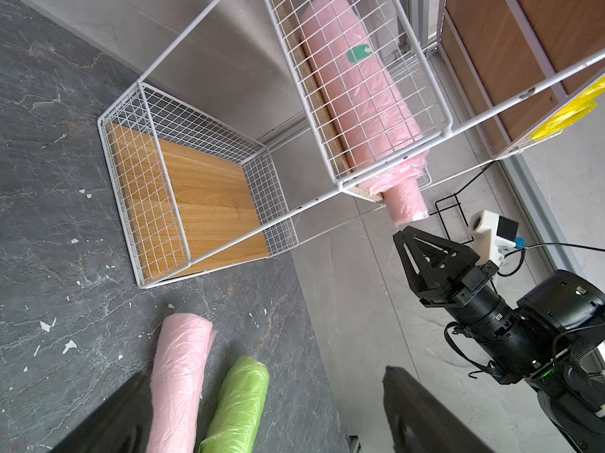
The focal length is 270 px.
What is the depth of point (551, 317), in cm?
29.2
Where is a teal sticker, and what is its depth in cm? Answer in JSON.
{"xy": [361, 51], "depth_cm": 20.6}
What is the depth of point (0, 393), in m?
0.189
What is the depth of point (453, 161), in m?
0.579
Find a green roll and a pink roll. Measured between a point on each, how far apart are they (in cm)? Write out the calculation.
Green roll: pixel (228, 443), depth ≈ 28.5 cm
Pink roll: pixel (187, 337), depth ≈ 28.3 cm
Offset across the image ≈ 11.3 cm
Depth offset = 28.5 − 28.3 = 0.2 cm
Total distance = √(offset across the image² + depth offset²) = √(11.3² + 0.2²) = 11.3 cm
